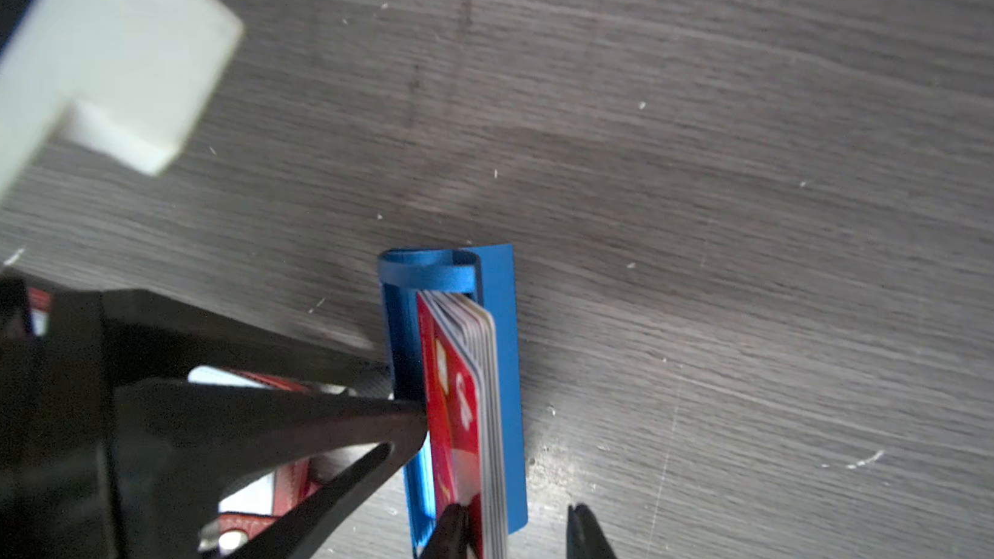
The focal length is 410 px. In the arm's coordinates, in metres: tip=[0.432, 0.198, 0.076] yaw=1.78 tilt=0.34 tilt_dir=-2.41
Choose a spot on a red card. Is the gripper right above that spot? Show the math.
Red card: pixel (445, 466)
Spot straight below the gripper: (549, 405)
Error right in the picture ≈ -0.023 m
Error up in the picture ≈ 0.004 m
Picture right, in the arm's axes = (cos(yaw), sin(yaw)) = (cos(1.78), sin(1.78)) = (-0.208, 0.978)
Picture up, in the arm's axes = (-sin(yaw), cos(yaw)) = (-0.978, -0.208)
Move = error right × picture right + error up × picture up = -0.023 × (-0.208, 0.978) + 0.004 × (-0.978, -0.208) = (0.001, -0.023) m
Goal = tip + move = (0.432, 0.198) + (0.001, -0.023) = (0.433, 0.175) m
Distance to move = √(0.001² + (-0.023)²) = 0.023 m
Lined up (within 0.02 m)? 0.023 ≥ 0.02, so no
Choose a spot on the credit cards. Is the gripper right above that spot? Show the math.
Credit cards: pixel (491, 402)
Spot straight below the gripper: (549, 405)
Error right in the picture ≈ -0.005 m
Error up in the picture ≈ 0.029 m
Picture right, in the arm's axes = (cos(yaw), sin(yaw)) = (cos(1.78), sin(1.78)) = (-0.208, 0.978)
Picture up, in the arm's axes = (-sin(yaw), cos(yaw)) = (-0.978, -0.208)
Move = error right × picture right + error up × picture up = -0.005 × (-0.208, 0.978) + 0.029 × (-0.978, -0.208) = (-0.027, -0.011) m
Goal = tip + move = (0.432, 0.198) + (-0.027, -0.011) = (0.405, 0.187) m
Distance to move = √((-0.027)² + (-0.011)²) = 0.029 m
Lined up (within 0.02 m)? 0.029 ≥ 0.02, so no
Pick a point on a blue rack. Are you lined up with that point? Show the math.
Blue rack: pixel (500, 288)
Spot straight below the gripper: (549, 405)
Error right in the picture ≈ -0.010 m
Error up in the picture ≈ 0.046 m
Picture right, in the arm's axes = (cos(yaw), sin(yaw)) = (cos(1.78), sin(1.78)) = (-0.208, 0.978)
Picture up, in the arm's axes = (-sin(yaw), cos(yaw)) = (-0.978, -0.208)
Move = error right × picture right + error up × picture up = -0.010 × (-0.208, 0.978) + 0.046 × (-0.978, -0.208) = (-0.043, -0.019) m
Goal = tip + move = (0.432, 0.198) + (-0.043, -0.019) = (0.389, 0.179) m
Distance to move = √((-0.043)² + (-0.019)²) = 0.047 m
Lined up (within 0.02 m)? 0.047 ≥ 0.02, so no
